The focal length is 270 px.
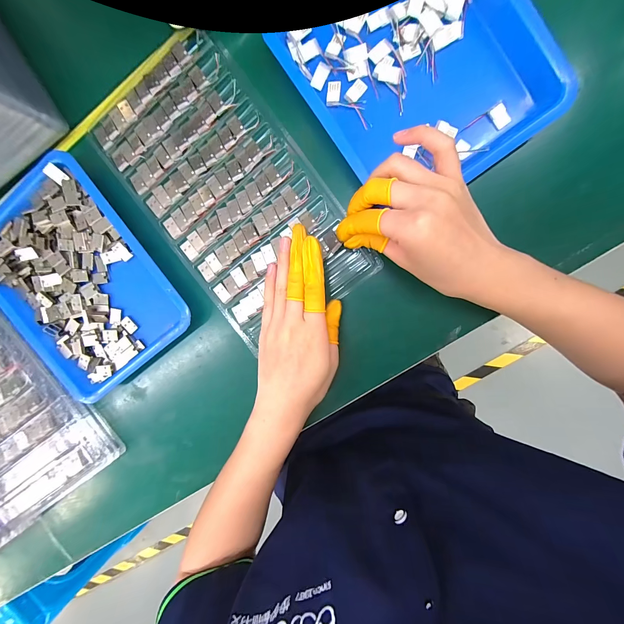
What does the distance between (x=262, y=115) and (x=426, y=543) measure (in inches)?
14.27

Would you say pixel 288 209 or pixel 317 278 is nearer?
pixel 317 278

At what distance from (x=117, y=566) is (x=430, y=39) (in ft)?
6.951

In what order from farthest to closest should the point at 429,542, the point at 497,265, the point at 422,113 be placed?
1. the point at 422,113
2. the point at 497,265
3. the point at 429,542

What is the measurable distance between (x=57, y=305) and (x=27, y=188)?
4.81 inches

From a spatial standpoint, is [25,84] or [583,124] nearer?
[25,84]

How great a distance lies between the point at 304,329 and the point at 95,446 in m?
0.306

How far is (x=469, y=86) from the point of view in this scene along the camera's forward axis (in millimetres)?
239

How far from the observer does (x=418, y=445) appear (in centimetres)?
26.1

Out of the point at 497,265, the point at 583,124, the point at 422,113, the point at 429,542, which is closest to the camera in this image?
the point at 429,542

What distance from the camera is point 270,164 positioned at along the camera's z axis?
0.873 ft

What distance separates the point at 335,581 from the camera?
18.5 cm

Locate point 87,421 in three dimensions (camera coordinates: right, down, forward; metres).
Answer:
(-0.269, 0.131, 0.329)

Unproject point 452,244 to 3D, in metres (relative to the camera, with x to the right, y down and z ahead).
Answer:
(0.096, -0.046, 0.187)

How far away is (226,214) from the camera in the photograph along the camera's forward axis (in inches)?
10.86

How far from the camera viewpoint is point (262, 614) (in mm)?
192

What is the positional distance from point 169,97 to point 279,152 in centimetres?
11.9

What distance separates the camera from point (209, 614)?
0.209m

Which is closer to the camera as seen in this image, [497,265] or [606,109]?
[497,265]

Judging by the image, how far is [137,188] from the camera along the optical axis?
280 millimetres

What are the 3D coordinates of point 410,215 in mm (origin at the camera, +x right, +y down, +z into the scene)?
(66, -64, 183)

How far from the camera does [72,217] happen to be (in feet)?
0.923

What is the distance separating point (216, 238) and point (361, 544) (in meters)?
0.289
